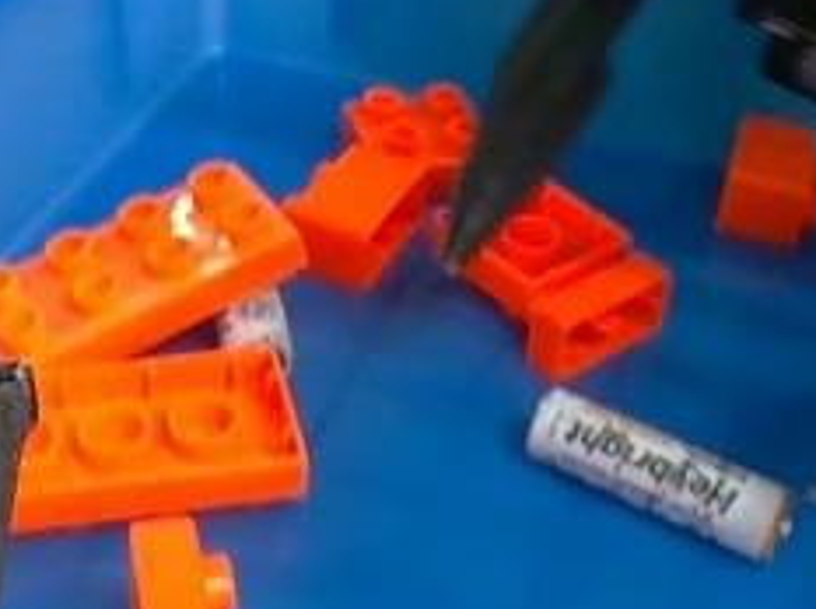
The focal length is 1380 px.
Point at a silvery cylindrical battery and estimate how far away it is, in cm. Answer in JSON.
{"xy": [688, 488], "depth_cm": 23.3}
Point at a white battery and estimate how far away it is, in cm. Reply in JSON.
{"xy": [260, 316], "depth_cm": 25.9}
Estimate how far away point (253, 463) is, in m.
0.231
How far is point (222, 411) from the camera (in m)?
0.242
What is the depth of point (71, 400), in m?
0.241
